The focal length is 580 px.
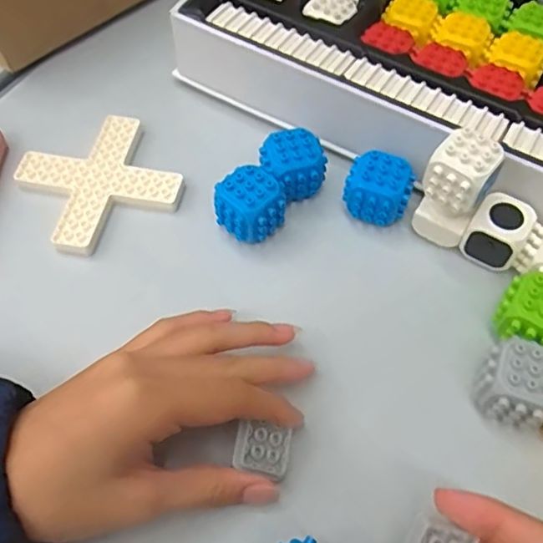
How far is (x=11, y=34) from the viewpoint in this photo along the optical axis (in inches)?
15.51

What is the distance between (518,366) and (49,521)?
8.36 inches

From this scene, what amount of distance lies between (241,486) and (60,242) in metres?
0.177

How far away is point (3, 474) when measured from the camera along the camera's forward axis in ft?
0.758

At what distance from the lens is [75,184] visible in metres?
0.361

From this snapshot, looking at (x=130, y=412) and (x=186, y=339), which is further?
(x=186, y=339)

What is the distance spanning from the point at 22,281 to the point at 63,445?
0.136 meters

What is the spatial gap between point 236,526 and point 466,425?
0.124 meters

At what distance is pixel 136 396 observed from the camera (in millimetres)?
230

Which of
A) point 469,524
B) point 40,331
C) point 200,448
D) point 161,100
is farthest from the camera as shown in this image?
point 161,100

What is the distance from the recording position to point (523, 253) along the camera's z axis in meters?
0.309

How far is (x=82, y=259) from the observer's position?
0.341m

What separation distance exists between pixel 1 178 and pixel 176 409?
217mm

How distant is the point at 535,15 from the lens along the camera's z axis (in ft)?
1.250

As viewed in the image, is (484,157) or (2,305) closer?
(484,157)

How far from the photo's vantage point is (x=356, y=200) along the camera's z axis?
1.087 ft

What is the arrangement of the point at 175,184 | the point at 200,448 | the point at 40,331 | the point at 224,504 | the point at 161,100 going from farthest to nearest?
the point at 161,100
the point at 175,184
the point at 40,331
the point at 200,448
the point at 224,504

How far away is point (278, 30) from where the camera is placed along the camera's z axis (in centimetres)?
36.3

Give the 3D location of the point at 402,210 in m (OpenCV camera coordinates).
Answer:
(0.077, -0.036, 0.339)

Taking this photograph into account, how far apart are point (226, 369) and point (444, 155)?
15.2cm

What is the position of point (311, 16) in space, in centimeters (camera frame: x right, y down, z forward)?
(2.6, -16.5, 37.3)

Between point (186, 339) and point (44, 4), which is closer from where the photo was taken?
point (186, 339)

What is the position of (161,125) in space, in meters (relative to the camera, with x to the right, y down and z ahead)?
(-0.076, -0.101, 0.399)
